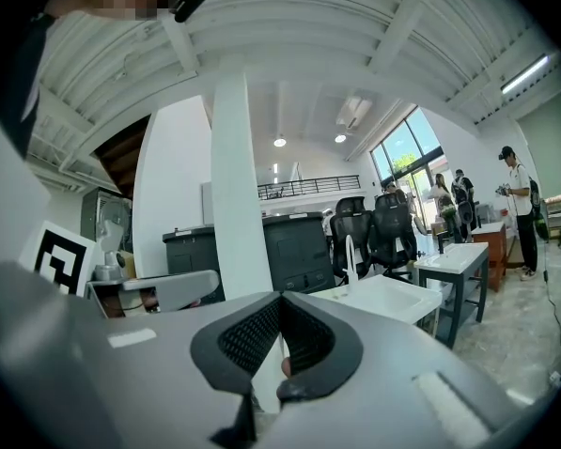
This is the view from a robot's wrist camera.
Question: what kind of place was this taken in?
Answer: It's a bright indoor workspace with a high white ceiling and tall windows.

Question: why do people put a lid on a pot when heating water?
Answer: The lid traps heat and steam, so the water boils faster.

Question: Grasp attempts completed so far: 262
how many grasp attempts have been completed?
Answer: 262 grasp attempts have been completed so far.

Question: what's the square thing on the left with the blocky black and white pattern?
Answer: A printed fiducial marker

Question: The spot at pixel <159, 216> vs the spot near <393, 296>: is the first one farther from the camera? Reply YES or NO.
Answer: YES

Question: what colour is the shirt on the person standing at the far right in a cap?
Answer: White

